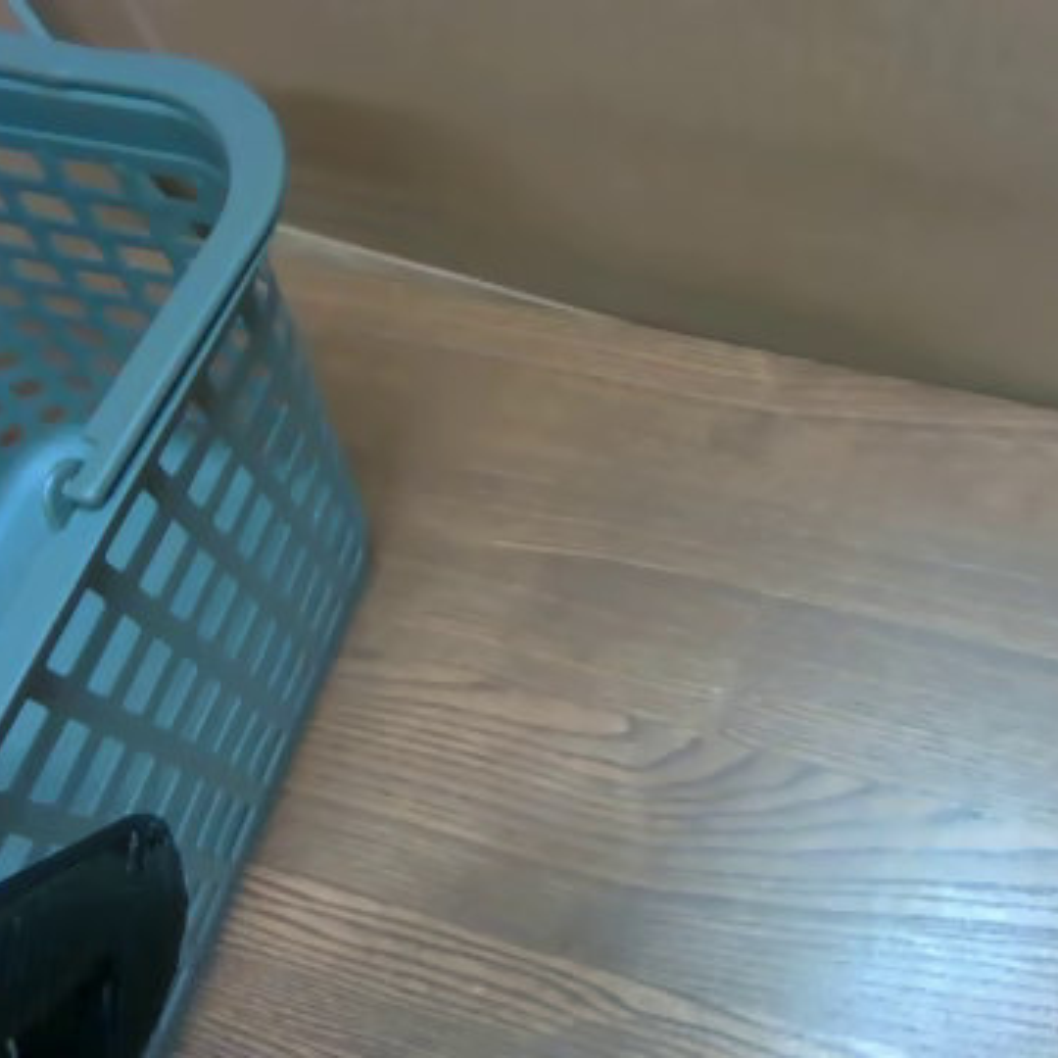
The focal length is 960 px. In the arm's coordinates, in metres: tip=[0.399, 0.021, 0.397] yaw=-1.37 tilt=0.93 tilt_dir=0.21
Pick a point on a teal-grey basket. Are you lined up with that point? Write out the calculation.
Teal-grey basket: pixel (51, 518)
Going straight down, the gripper lands at: (672, 991)
Error right in the picture ≈ -0.182 m
Error up in the picture ≈ 0.115 m
Picture right, in the arm's axes = (cos(yaw), sin(yaw)) = (cos(-1.37), sin(-1.37)) = (0.199, -0.980)
Picture up, in the arm's axes = (-sin(yaw), cos(yaw)) = (0.980, 0.199)
Move = error right × picture right + error up × picture up = -0.182 × (0.199, -0.980) + 0.115 × (0.980, 0.199) = (0.076, 0.201) m
Target = tip + move = (0.399, 0.021) + (0.076, 0.201) = (0.475, 0.222) m
Distance to move = √(0.076² + 0.201²) = 0.215 m
Lined up (within 0.02 m)? 0.215 ≥ 0.02, so no
